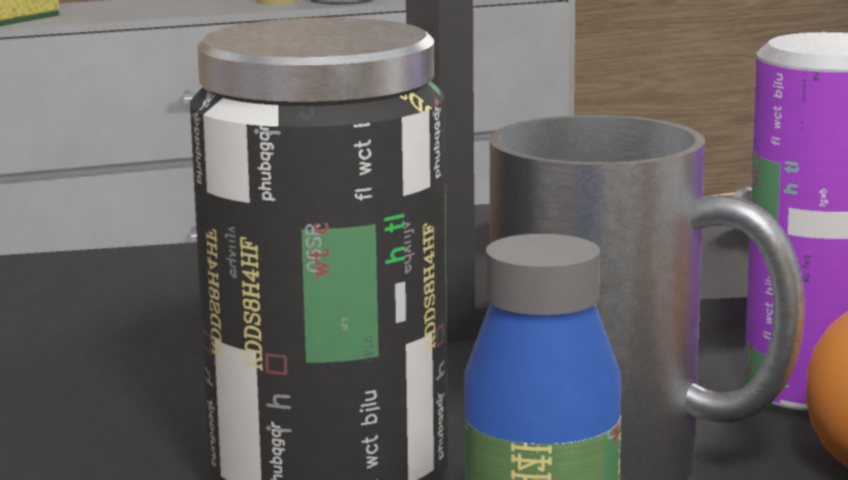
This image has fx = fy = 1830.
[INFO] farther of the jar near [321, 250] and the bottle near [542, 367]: The jar.
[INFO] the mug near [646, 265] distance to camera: 58.1 cm.
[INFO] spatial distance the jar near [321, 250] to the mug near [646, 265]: 10.5 cm.
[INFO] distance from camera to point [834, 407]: 59.2 cm.
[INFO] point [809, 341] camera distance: 65.6 cm.
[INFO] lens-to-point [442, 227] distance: 58.7 cm.
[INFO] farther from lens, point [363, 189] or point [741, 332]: Point [741, 332].
